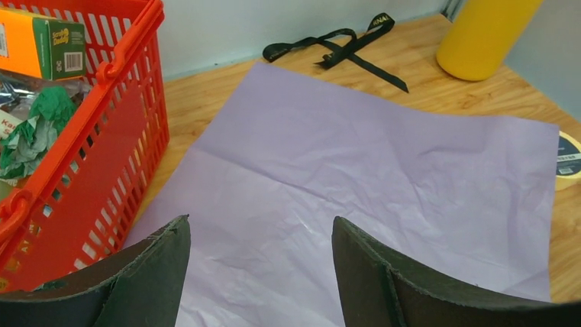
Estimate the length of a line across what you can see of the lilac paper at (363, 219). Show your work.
Actual size ≈ 58.1 cm
Edges: (149, 208), (549, 230)
Size in pixels = √((549 - 149)² + (230 - 208)²) = 401 px
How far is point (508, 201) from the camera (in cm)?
49.4
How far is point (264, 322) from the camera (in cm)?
40.5
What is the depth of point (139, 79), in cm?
39.3
